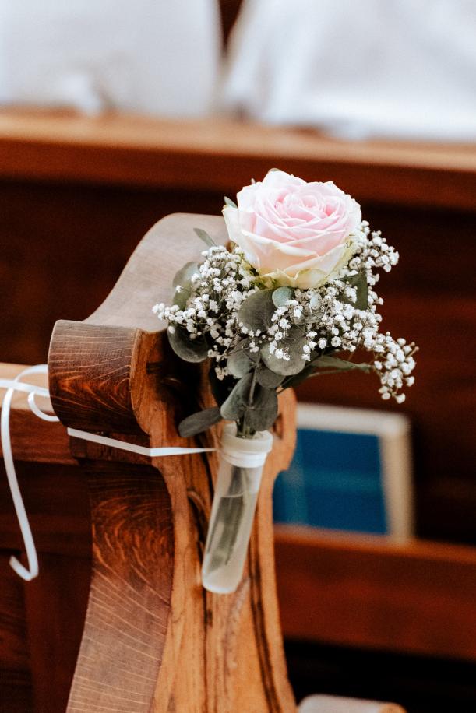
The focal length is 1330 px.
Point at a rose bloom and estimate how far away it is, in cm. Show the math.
Location: (293, 228)
Endpoints: (223, 212), (350, 240)
Size in pixels = √((350 − 223)² + (240 − 212)²) = 130 px
Physical size ≈ 5.8 cm
Depth = focal length × physical size ÷ size in pixels = 1330 × 5.8 ÷ 130 = 59.3 cm
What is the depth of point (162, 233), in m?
0.675
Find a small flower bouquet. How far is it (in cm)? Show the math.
Location: (278, 331)
Endpoints: (206, 587), (319, 185)
Size in pixels = √((319 − 206)² + (587 − 185)²) = 418 px
Physical size ≈ 18.7 cm
Depth = focal length × physical size ÷ size in pixels = 1330 × 18.7 ÷ 418 = 59.5 cm
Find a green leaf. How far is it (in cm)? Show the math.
Location: (338, 364)
Endpoints: (312, 362), (370, 367)
Size in pixels = √((370 − 312)² + (367 − 362)²) = 58 px
Physical size ≈ 2.7 cm
Depth = focal length × physical size ÷ size in pixels = 1330 × 2.7 ÷ 58 = 61.9 cm
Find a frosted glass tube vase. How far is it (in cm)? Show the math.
Location: (233, 509)
Endpoints: (217, 593), (247, 439)
Size in pixels = √((247 − 217)² + (593 − 439)²) = 157 px
Physical size ≈ 7.6 cm
Depth = focal length × physical size ÷ size in pixels = 1330 × 7.6 ÷ 157 = 64.4 cm
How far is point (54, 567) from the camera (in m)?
0.689
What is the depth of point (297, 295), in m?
0.589
